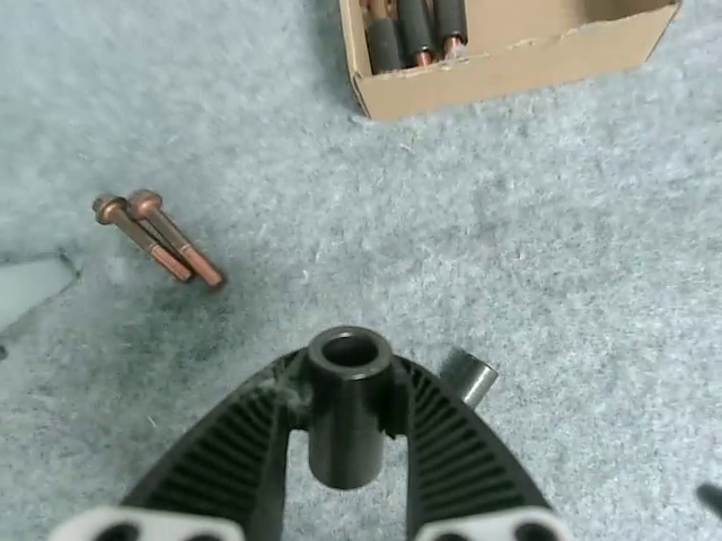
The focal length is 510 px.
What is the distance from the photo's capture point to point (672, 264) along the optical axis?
0.256 m

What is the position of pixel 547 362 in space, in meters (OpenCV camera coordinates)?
(0.087, 0.046, 0.256)

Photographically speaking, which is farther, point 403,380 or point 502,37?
point 502,37

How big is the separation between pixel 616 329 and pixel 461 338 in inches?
2.98

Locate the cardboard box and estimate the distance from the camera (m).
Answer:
(508, 62), 0.263 m

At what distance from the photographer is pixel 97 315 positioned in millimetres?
302

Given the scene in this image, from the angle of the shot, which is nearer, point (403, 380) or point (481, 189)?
point (403, 380)

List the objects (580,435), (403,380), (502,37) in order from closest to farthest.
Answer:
(403,380), (580,435), (502,37)

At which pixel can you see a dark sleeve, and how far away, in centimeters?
[348, 411], 11.2 centimeters

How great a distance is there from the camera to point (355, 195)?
29.3 cm

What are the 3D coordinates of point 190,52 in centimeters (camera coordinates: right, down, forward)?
(-12.2, -14.5, 33.8)

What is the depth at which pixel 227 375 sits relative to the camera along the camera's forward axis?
281mm

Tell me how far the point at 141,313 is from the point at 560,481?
0.797 feet

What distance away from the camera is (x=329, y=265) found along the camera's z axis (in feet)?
0.939

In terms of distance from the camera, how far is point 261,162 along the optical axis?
30.9 cm

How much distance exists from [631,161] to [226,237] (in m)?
0.229

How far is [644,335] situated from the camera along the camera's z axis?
0.821ft

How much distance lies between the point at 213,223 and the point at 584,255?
21.0cm

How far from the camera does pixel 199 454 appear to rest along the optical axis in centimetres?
8.9
